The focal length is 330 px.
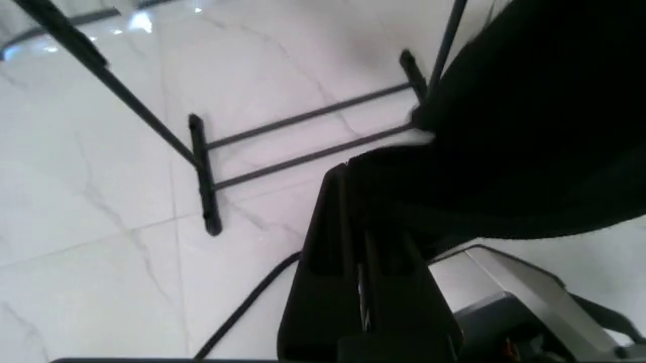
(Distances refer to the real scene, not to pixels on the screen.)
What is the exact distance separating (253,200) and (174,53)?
66.5 cm

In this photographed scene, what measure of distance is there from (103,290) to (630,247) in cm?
138.4

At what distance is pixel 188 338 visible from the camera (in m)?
0.82

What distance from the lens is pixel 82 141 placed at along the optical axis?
1070mm

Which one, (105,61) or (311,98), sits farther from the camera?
(311,98)

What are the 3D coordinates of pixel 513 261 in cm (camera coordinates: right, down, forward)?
(34.7, 14.4, 58.8)

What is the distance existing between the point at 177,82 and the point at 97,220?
1.701 feet

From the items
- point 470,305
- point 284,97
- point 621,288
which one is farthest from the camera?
point 284,97

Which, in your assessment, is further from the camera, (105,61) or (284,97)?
(284,97)

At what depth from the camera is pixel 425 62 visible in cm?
107.7

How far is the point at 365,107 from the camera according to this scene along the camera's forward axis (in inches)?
40.55

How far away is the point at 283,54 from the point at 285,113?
0.795 ft

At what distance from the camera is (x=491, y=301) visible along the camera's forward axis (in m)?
0.56

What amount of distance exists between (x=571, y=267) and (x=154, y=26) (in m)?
1.56

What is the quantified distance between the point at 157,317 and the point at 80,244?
0.33 metres

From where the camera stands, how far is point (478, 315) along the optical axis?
1.835 feet

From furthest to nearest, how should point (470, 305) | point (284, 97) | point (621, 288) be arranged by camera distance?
point (284, 97)
point (621, 288)
point (470, 305)

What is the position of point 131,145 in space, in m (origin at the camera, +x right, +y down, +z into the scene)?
(-0.612, -0.119, 1.050)

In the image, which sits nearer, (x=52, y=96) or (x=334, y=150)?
(x=334, y=150)

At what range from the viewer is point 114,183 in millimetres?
1004

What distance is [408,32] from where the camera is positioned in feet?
3.71

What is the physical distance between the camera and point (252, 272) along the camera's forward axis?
2.847 feet

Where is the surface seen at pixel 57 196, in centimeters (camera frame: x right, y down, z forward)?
(-81.9, 4.3, 100.2)
